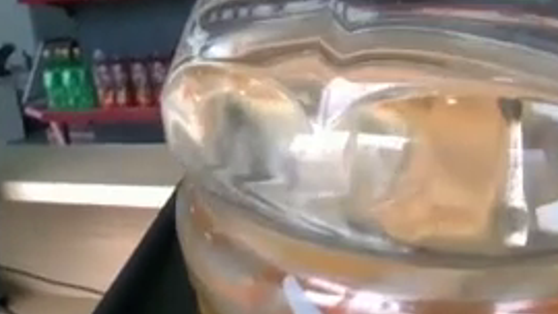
Prompt: Guess how far the spot at pixel (15, 255) is from the lens.
Options: 50.7 centimetres | 84.4 centimetres | 30.4 centimetres
Response: 84.4 centimetres

Prompt: How far into the scene is the spot at pixel (63, 253), counting from the camera?
Options: 81.1 centimetres | 119.3 centimetres | 175.5 centimetres | 258.2 centimetres
Response: 81.1 centimetres

Prompt: Please verify whether the lens is less than 100 centimetres from the spot at pixel (139, 153).
Options: Yes | No
Response: Yes

Prompt: How do the spot at pixel (50, 11) and the spot at pixel (23, 205) compare, which is closer to the camera?
Options: the spot at pixel (23, 205) | the spot at pixel (50, 11)
Response: the spot at pixel (23, 205)

Prompt: Could you estimate how far the spot at pixel (1, 166) is from the camera?
Options: 36.2 centimetres | 104.2 centimetres | 51.5 centimetres | 73.2 centimetres
Response: 73.2 centimetres

